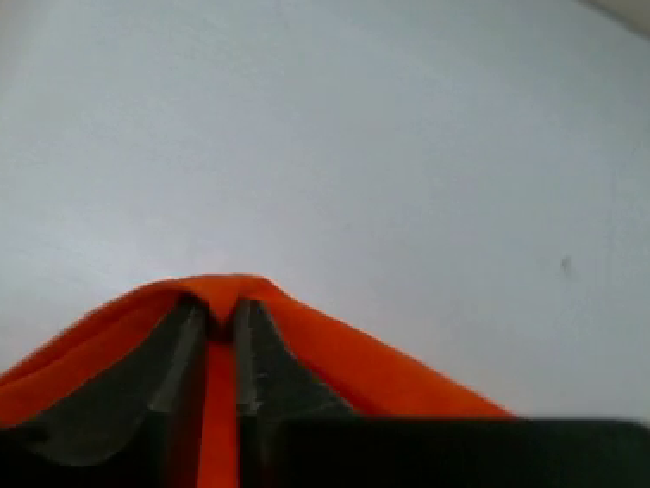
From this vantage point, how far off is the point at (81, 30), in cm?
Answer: Looking through the camera, the point at (81, 30) is about 30 centimeters away.
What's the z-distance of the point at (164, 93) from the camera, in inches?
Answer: From the viewpoint of this photo, the point at (164, 93) is 12 inches away.
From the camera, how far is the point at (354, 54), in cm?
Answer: The distance between the lens and the point at (354, 54) is 35 centimeters.
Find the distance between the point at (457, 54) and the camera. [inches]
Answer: In camera coordinates, the point at (457, 54) has a depth of 15 inches.
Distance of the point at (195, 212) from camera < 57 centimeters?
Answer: Yes
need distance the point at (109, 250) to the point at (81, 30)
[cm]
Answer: Going straight from the point at (109, 250) to the point at (81, 30) covers 10 centimeters.
